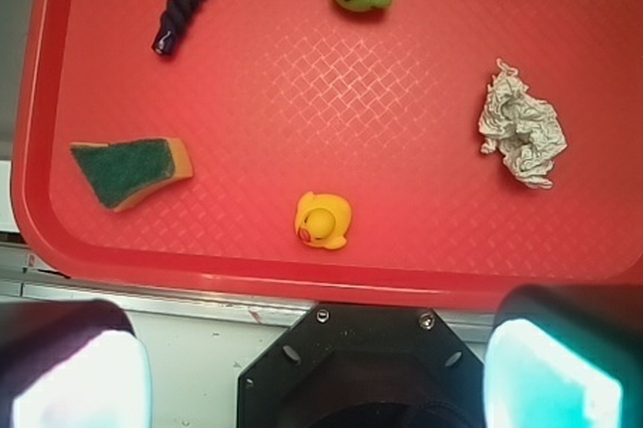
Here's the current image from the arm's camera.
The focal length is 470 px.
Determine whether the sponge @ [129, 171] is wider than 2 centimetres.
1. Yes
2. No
1
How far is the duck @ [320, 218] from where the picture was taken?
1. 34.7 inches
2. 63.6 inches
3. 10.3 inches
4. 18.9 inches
3
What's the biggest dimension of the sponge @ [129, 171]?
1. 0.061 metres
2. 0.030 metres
1
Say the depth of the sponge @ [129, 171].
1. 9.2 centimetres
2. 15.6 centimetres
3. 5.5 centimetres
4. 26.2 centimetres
4
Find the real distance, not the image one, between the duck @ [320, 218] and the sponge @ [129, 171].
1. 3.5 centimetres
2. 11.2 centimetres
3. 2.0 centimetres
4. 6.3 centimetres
2
